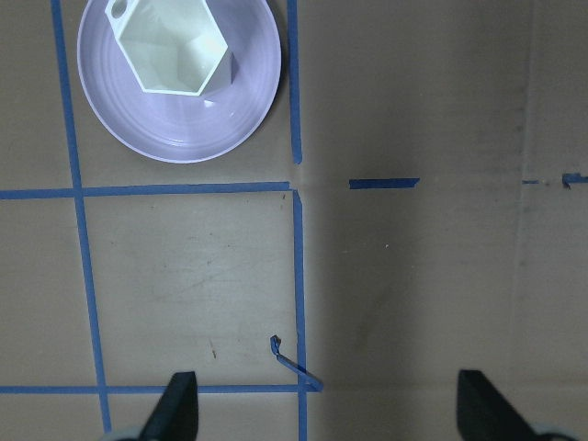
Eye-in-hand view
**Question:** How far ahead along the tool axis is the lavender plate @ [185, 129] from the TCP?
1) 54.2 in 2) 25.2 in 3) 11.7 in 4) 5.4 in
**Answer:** 3

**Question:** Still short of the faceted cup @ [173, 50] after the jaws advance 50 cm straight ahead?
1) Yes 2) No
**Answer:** 2

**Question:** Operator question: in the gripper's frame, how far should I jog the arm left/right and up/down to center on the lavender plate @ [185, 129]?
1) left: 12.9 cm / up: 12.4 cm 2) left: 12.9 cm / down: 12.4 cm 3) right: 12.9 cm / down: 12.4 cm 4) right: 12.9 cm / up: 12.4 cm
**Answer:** 1

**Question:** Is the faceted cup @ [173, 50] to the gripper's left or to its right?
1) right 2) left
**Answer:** 2

